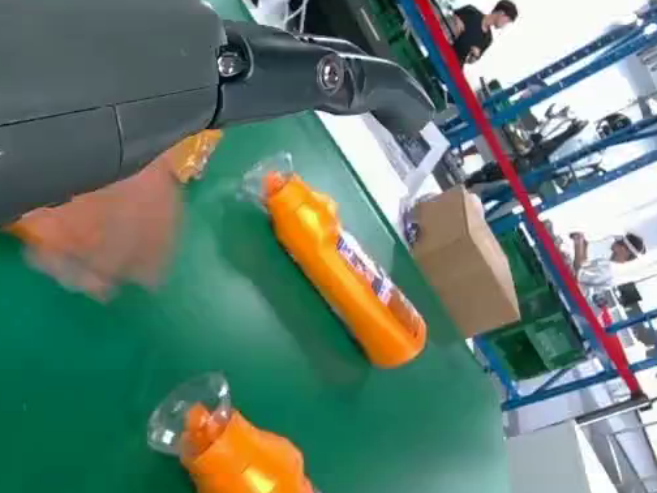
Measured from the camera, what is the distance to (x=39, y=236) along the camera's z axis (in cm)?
36.6

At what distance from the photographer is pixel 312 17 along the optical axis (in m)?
1.04

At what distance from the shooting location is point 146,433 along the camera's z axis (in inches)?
14.53

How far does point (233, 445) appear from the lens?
35.8cm

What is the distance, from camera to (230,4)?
818mm
